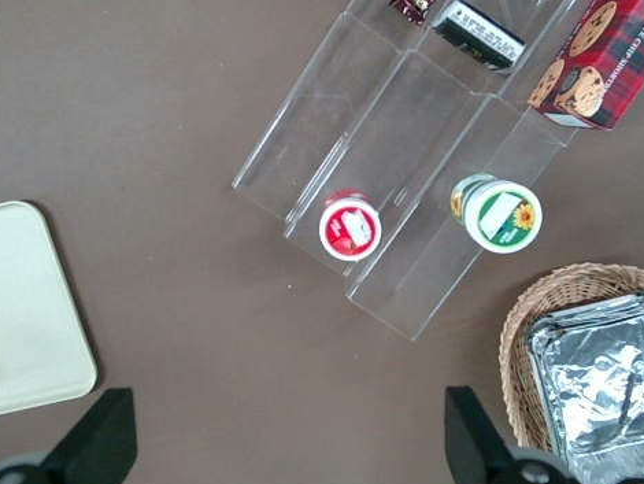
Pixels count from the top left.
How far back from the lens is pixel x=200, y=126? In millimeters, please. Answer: 604 mm.
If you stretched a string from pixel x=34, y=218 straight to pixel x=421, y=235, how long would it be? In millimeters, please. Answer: 442 mm.
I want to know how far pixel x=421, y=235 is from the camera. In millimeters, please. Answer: 606 mm.
